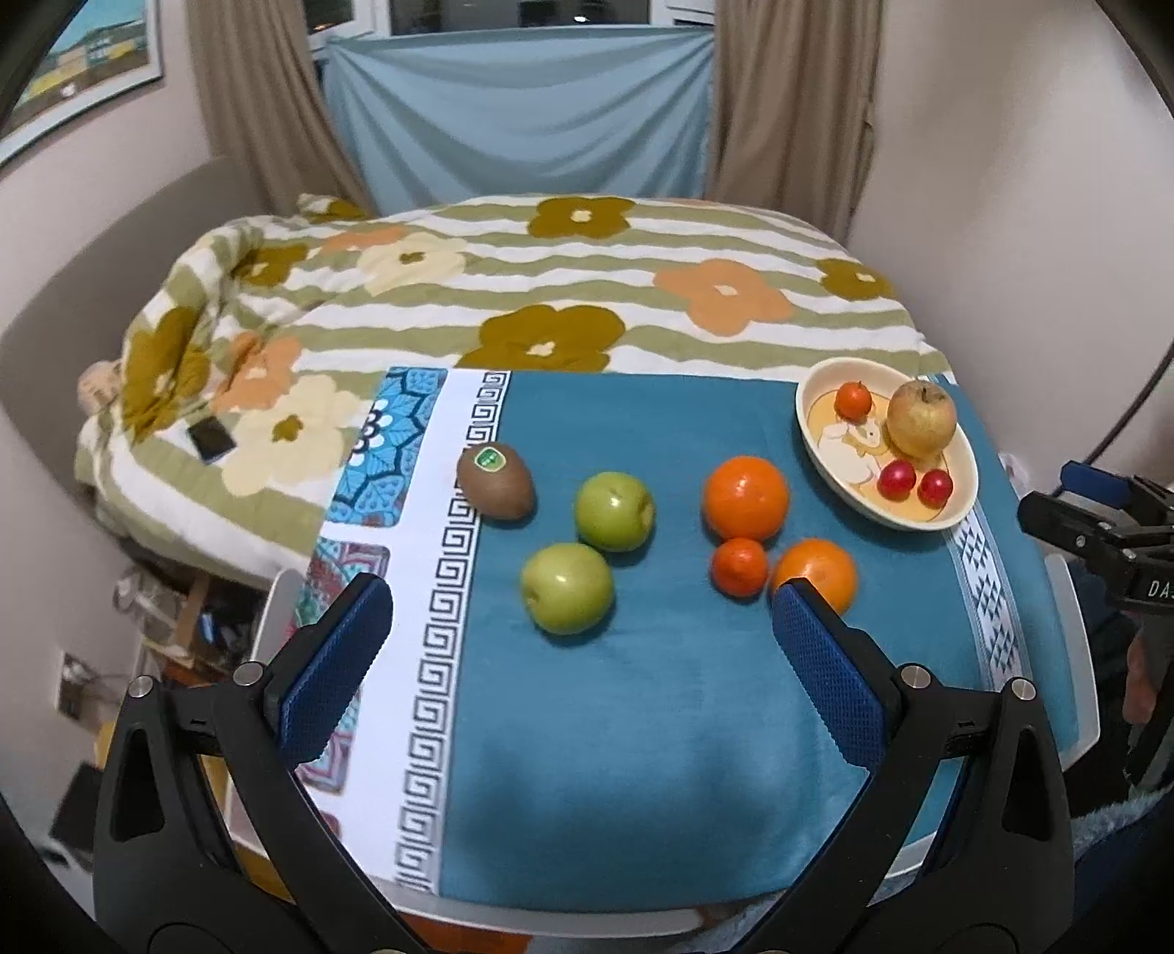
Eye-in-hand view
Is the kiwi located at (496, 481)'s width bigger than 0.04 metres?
yes
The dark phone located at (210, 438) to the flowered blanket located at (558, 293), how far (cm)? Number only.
73.0
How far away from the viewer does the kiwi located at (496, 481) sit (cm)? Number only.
30.2
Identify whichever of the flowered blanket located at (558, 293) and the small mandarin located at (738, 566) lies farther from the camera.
flowered blanket
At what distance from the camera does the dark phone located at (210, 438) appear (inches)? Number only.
24.3
